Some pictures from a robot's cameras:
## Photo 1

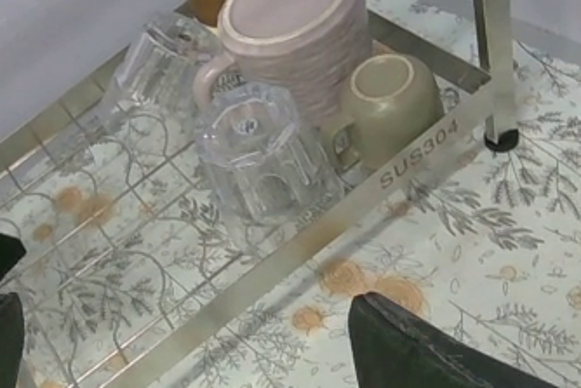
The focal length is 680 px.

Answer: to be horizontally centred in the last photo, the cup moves left.
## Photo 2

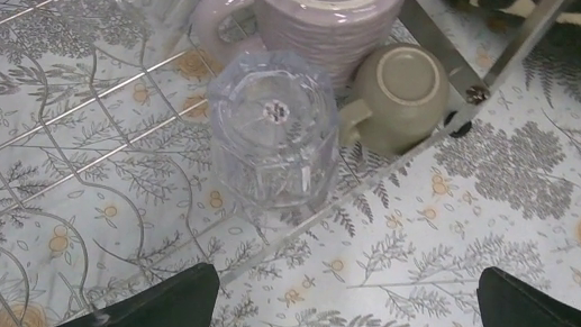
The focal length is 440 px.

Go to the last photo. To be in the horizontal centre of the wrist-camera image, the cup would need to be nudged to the left.
